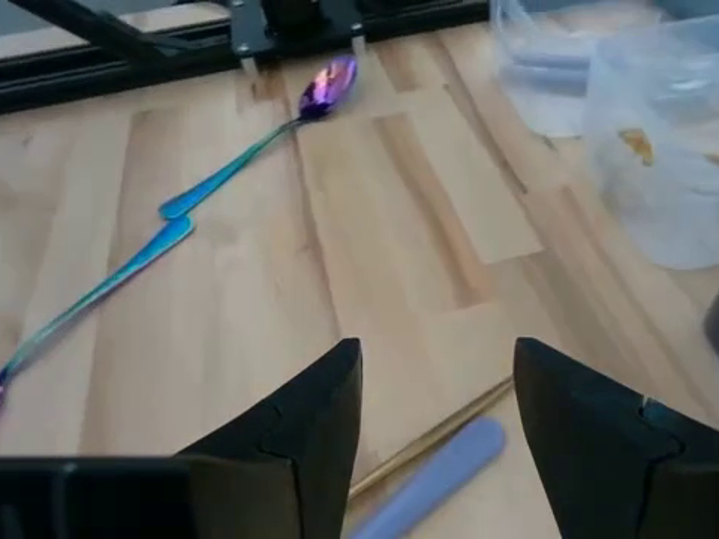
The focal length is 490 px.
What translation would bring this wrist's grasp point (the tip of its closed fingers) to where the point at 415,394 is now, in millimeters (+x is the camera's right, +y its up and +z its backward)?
(9, -45, -138)

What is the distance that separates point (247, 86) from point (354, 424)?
430mm

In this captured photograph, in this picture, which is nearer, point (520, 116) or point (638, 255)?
point (638, 255)

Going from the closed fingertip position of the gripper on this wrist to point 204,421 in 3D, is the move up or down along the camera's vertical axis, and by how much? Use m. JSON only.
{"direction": "down", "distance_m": 0.058}

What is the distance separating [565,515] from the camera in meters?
0.080

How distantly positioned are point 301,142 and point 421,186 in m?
0.110

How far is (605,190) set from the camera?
31.3 cm

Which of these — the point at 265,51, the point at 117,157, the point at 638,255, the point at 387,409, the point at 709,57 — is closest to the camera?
the point at 387,409

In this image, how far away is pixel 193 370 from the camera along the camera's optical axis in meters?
0.272

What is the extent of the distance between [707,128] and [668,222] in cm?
15.3

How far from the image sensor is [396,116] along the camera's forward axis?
0.402m

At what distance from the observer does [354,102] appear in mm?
422

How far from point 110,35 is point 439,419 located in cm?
43.0

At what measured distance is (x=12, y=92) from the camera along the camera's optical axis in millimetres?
463

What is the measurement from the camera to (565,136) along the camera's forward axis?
35.9 cm

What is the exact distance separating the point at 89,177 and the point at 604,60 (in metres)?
0.379

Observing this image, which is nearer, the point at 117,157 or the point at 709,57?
the point at 709,57

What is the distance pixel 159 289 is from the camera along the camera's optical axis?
0.313 meters

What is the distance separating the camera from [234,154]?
0.393m

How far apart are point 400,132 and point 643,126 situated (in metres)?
0.186

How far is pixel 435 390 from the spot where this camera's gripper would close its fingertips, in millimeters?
145

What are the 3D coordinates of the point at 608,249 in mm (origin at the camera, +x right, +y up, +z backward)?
(155, 13, -288)

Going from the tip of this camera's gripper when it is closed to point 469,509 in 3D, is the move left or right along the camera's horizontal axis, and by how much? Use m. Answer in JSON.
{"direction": "right", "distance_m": 0.029}

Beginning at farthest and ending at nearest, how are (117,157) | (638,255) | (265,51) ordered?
(265,51) > (117,157) > (638,255)

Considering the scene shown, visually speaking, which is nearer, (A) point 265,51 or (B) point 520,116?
(B) point 520,116

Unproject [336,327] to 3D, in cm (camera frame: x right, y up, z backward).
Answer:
(-1.2, -3.3, -27.8)

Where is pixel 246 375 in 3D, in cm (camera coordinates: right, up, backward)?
(-6.0, -5.7, -26.6)
